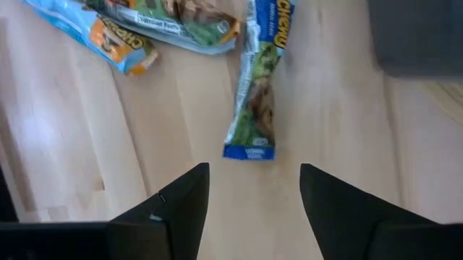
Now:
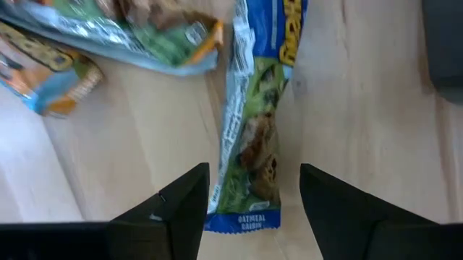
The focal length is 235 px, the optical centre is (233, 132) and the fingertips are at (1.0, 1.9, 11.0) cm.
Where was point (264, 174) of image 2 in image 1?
[264, 117]
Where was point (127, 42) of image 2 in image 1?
[179, 31]
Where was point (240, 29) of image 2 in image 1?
[250, 24]
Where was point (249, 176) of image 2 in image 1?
[254, 119]
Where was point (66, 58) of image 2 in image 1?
[139, 42]
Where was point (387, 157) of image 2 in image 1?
[349, 119]
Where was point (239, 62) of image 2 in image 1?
[249, 45]
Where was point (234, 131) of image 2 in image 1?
[244, 89]
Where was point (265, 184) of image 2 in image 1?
[264, 125]
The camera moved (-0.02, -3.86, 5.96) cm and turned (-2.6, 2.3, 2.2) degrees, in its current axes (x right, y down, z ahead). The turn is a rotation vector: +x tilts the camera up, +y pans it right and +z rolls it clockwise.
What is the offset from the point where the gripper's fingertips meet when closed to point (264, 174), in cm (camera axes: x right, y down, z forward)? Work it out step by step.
Same point in image 1: (264, 117)
Lens distortion: small
Corrected for the turn = (264, 117) rotated by (2.6, -2.3, -2.2) degrees = (254, 105)
Shift in y = 105 - 174 = -69 px
Pixels from centre = 105 - 132 = -27 px
Depth = (focal length · move down - pixels from centre · move ahead) / shift = (235 · (-3.86) - (-27) · 5.96) / (-69) = (-907.1 - (-160.92)) / (-69) = -746.18 / (-69) = 10.8 cm
Right of the camera = (x - centre x) · depth / focal length = (264 - 233) · 10.8 / 235 = 1.4 cm
Down from the camera = (y - centre y) · depth / focal length = (174 - 132) · 10.8 / 235 = 1.9 cm
From the fingertips = (right, down, depth) - fingertips = (1.4, 1.9, 10.8) - (1.0, 1.9, 11.0) = (0.4, 0.0, -0.2) cm
If I closed now, would that point be between the fingertips? yes
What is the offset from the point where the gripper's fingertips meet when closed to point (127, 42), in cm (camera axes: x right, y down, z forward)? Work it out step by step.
Same point in image 1: (179, 31)
Lens distortion: small
Corrected for the turn = (179, 31) rotated by (2.6, -2.3, -2.2) degrees = (164, 19)
Shift in x = 164 - 127 = 37 px
Pixels from centre = 164 - 233 = -69 px
Depth = (focal length · move right - pixels from centre · move ahead) / shift = (235 · (-0.02) - (-69) · 5.96) / 37 = (-4.7 - (-411.24)) / 37 = 406.54 / 37 = 11.0 cm
Right of the camera = (x - centre x) · depth / focal length = (127 - 233) · 11.0 / 235 = -5.0 cm
Down from the camera = (y - centre y) · depth / focal length = (42 - 132) · 11.0 / 235 = -4.2 cm
From the fingertips = (right, down, depth) - fingertips = (-5.0, -4.2, 11.0) - (1.0, 1.9, 11.0) = (-6.0, -6.1, 0.0) cm
If I closed now, would that point be between the fingertips? no
